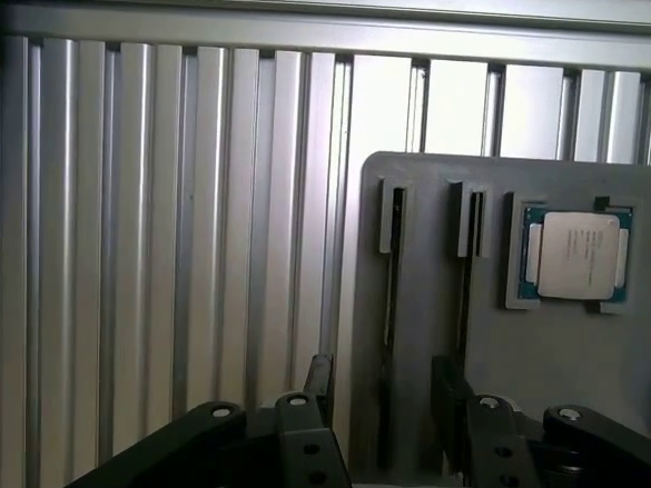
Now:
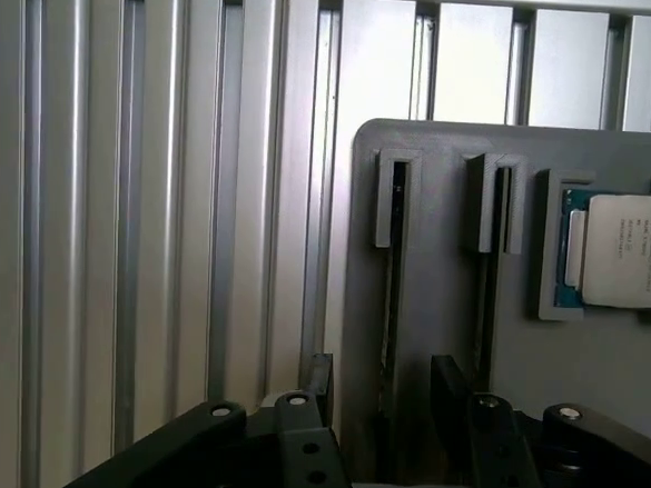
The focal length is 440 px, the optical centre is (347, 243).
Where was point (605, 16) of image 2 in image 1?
[560, 70]
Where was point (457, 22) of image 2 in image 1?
[444, 74]
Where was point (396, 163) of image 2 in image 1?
[395, 190]
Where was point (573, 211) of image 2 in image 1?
[532, 224]
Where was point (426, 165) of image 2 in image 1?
[419, 188]
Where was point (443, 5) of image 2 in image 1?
[432, 60]
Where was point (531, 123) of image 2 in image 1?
[501, 153]
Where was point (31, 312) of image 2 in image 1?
[106, 303]
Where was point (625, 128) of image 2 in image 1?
[576, 157]
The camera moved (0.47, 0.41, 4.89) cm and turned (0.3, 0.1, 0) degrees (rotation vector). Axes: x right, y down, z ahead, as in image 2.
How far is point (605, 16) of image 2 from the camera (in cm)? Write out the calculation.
In image 1: (560, 70)
Lens distortion: small
Without the rotation = (560, 70) rotated by (-0.3, -0.1, 0) degrees = (559, 73)
Parallax in y = 73 − 16 = 57 px
Pixels from centre = 73 − 243 = -170 px
Depth = (focal length × move down − pixels from centre × move ahead) ÷ parallax = (440 × 0.41 − (-170) × 4.89) ÷ 57 = (180.4 − (-831.3)) ÷ 57 = 1011.7 ÷ 57 = 17.7 cm
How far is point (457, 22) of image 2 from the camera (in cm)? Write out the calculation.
In image 1: (444, 74)
Lens distortion: small
Without the rotation = (444, 74) rotated by (-0.3, -0.1, 0) degrees = (443, 77)
Parallax in y = 77 − 22 = 55 px
Pixels from centre = 77 − 243 = -166 px
Depth = (focal length × move down − pixels from centre × move ahead) ÷ parallax = (440 × 0.41 − (-166) × 4.89) ÷ 55 = (180.4 − (-811.74)) ÷ 55 = 992.14 ÷ 55 = 18.0 cm
